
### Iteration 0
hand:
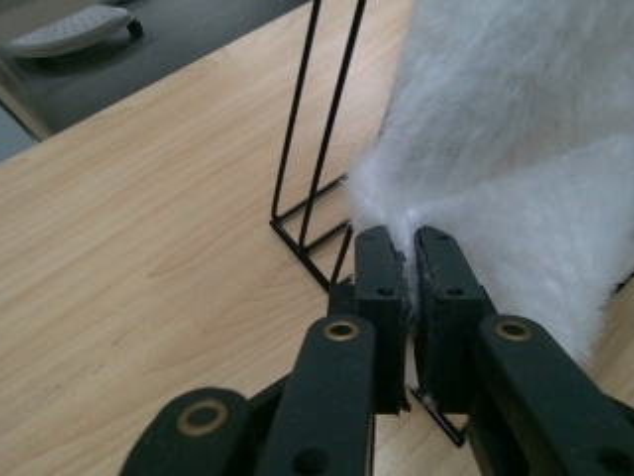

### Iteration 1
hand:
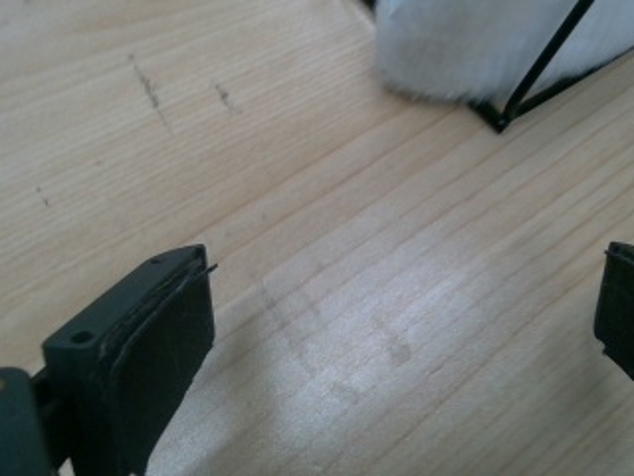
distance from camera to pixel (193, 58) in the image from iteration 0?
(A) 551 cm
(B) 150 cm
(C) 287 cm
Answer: B
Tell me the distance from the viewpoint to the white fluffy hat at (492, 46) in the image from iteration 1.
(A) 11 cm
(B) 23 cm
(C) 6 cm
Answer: A
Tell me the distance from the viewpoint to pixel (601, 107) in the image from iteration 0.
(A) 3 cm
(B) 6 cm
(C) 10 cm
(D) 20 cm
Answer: C
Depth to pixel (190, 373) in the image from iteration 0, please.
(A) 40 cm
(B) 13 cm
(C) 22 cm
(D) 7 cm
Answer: C
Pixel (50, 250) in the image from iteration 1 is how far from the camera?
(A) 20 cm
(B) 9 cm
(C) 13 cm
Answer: C
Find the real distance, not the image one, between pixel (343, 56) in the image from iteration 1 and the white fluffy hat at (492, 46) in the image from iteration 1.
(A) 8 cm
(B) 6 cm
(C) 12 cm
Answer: B
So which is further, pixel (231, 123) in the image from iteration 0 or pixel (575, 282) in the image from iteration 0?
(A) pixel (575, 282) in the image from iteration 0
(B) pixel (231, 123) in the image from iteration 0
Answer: B
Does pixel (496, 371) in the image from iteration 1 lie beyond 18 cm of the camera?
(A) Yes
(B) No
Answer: B
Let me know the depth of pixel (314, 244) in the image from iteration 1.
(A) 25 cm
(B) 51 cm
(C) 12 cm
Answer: C
